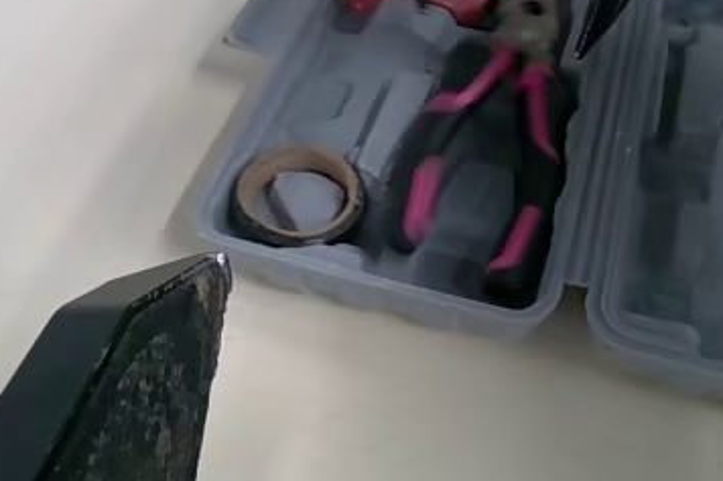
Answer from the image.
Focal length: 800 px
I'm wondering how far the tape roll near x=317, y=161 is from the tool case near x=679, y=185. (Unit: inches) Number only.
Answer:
4.8
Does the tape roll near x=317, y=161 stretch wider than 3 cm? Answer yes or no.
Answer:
Yes.
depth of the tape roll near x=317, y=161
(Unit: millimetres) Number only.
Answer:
271
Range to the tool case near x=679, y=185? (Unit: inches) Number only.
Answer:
10.7
